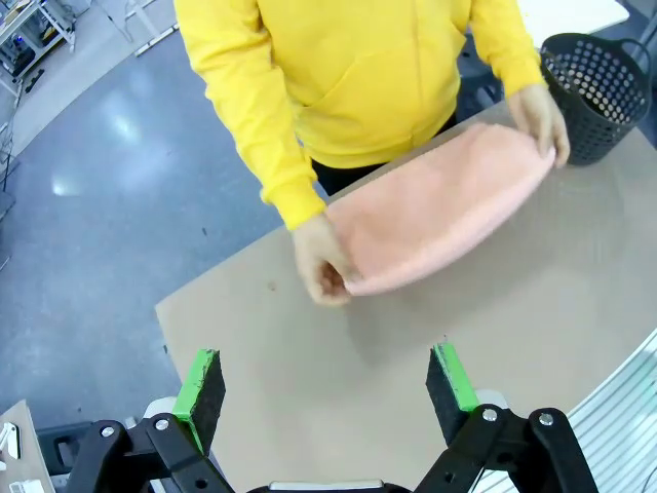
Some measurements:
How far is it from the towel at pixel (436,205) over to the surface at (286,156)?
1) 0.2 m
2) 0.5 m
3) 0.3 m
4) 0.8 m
3) 0.3 m
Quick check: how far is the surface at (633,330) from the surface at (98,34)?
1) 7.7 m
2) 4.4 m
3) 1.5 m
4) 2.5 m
2) 4.4 m
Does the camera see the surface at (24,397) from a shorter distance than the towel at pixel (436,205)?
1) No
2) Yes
1) No
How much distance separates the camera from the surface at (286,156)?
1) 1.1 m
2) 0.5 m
2) 0.5 m
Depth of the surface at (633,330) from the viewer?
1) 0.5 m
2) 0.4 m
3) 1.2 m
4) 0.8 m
1) 0.5 m
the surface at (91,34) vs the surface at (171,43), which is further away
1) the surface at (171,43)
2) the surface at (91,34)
2) the surface at (91,34)
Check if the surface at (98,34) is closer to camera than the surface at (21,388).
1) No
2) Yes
1) No
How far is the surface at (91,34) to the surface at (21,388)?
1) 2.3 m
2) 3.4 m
2) 3.4 m
